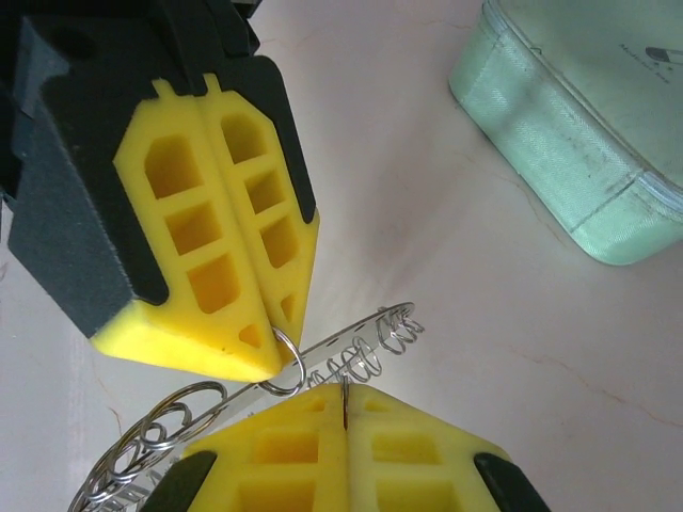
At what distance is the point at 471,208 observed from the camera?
0.36 meters

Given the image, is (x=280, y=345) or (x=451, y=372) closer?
(x=280, y=345)

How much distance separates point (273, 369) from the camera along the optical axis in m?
0.09

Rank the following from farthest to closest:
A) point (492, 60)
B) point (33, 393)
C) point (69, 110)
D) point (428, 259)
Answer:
point (492, 60) > point (428, 259) > point (33, 393) > point (69, 110)

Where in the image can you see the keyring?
(368, 352)

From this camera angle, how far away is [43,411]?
0.805 ft

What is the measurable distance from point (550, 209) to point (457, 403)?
0.19 meters

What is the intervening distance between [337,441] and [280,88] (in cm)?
8.0

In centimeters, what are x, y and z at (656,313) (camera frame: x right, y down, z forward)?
(25.8, 4.6, 33.7)

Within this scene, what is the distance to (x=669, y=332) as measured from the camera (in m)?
0.33

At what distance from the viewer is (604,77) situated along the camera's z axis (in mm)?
320

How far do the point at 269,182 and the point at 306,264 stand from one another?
2.2cm

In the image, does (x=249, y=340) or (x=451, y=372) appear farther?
(x=451, y=372)

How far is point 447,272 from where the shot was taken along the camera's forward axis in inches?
12.81

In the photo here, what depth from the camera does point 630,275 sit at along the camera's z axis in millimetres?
349

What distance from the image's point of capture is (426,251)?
33.1 cm

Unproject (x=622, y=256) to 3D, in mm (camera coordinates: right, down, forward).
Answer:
(228, 0, 335)

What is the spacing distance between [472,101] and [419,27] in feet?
0.43
